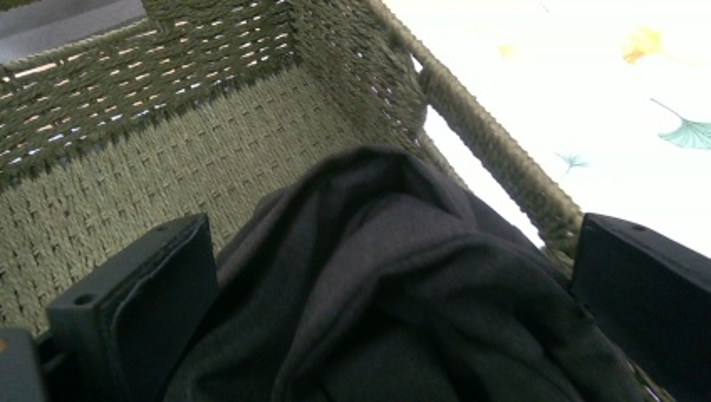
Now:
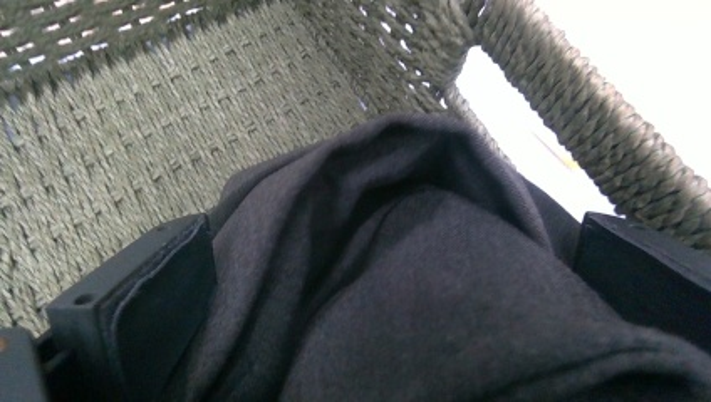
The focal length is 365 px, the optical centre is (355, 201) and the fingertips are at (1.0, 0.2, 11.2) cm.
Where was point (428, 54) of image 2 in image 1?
[402, 109]
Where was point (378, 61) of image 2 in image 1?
[370, 112]
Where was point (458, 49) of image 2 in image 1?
[419, 106]
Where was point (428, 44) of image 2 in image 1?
[401, 102]
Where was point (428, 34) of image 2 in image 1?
[400, 96]
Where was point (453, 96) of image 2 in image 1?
[422, 137]
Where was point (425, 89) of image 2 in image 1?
[403, 133]
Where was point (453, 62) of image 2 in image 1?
[418, 115]
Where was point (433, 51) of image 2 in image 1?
[404, 107]
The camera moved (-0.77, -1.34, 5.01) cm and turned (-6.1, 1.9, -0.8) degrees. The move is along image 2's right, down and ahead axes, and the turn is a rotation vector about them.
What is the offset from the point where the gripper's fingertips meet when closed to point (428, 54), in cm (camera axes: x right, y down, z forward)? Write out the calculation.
In image 1: (402, 109)
Lens distortion: small
With the camera's turn undone = (402, 109) rotated by (6.1, -1.9, 0.8) degrees = (393, 67)
Disparity in x = 393 - 428 = -35 px
Pixels from centre = 393 - 355 = 38 px
Depth = (focal length × move right - pixels from centre × move ahead) / disparity = (365 × (-0.77) - 38 × 5.01) / (-35) = (-281.05 - 190.38) / (-35) = -471.43 / (-35) = 13.5 cm
Right of the camera = (x - centre x) × depth / focal length = (428 - 355) × 13.5 / 365 = 2.7 cm
Down from the camera = (y - centre y) × depth / focal length = (54 - 201) × 13.5 / 365 = -5.4 cm
Offset = (right, down, depth) - fingertips = (2.7, -5.4, 13.5) - (1.0, 0.2, 11.2) = (1.7, -5.6, 2.3) cm
Between the fingers? no
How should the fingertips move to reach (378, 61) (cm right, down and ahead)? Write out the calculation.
In image 1: (370, 112)
Lens distortion: small
With the camera's turn undone = (370, 112) rotated by (6.1, -1.9, 0.8) degrees = (360, 70)
Disparity in x = 360 - 378 = -18 px
Pixels from centre = 360 - 355 = 5 px
Depth = (focal length × move right - pixels from centre × move ahead) / disparity = (365 × (-0.77) - 5 × 5.01) / (-18) = (-281.05 - 25.05) / (-18) = -306.1 / (-18) = 17.0 cm
Right of the camera = (x - centre x) × depth / focal length = (378 - 355) × 17.0 / 365 = 1.1 cm
Down from the camera = (y - centre y) × depth / focal length = (61 - 201) × 17.0 / 365 = -6.5 cm
Offset = (right, down, depth) - fingertips = (1.1, -6.5, 17.0) - (1.0, 0.2, 11.2) = (0.1, -6.7, 5.8) cm
Between the fingers? no
